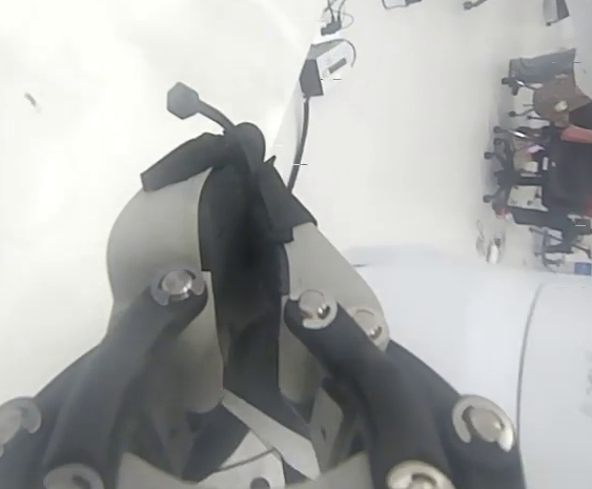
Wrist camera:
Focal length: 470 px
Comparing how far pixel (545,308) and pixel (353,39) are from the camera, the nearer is pixel (545,308).
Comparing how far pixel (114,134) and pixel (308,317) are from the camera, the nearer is pixel (308,317).
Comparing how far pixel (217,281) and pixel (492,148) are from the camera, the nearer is pixel (217,281).
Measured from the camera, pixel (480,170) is 3601 mm away.
